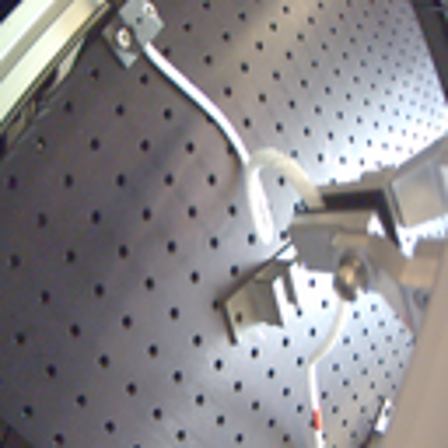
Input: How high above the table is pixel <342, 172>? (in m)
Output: Its height is 0.000 m.
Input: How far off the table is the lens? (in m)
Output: It's 0.227 m up.
